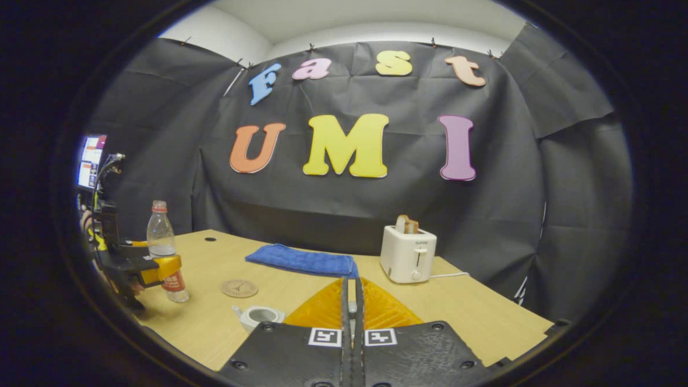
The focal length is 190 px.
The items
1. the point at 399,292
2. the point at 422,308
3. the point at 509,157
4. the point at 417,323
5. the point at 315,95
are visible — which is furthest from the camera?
the point at 315,95

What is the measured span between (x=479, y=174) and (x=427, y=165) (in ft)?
0.75

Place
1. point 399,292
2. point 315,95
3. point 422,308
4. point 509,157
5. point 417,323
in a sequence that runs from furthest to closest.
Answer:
point 315,95 > point 509,157 > point 399,292 > point 422,308 > point 417,323

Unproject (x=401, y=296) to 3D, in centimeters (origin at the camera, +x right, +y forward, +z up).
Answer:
(13.9, 38.9, -29.3)

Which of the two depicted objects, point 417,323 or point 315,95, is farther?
point 315,95

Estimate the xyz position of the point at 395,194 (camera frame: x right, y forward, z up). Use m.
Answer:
(0.197, 0.706, -0.004)

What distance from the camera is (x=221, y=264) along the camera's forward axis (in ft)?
1.50

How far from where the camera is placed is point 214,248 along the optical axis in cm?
56.5

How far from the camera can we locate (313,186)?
2.513 feet

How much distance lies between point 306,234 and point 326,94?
2.428 feet

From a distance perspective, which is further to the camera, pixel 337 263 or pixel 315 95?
pixel 315 95

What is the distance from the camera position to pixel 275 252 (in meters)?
0.63

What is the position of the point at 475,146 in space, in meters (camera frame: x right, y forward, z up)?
(0.533, 0.614, 0.221)

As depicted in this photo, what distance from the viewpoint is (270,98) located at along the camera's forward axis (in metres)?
0.87

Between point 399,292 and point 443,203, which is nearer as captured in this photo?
point 399,292

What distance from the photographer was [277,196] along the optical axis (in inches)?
30.69

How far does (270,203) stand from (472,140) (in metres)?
0.91

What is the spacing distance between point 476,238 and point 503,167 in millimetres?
352

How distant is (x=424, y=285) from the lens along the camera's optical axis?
449 millimetres

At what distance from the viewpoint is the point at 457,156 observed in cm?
63.6

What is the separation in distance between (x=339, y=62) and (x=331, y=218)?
0.95m

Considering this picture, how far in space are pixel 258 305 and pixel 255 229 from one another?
0.55m

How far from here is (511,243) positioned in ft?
1.70
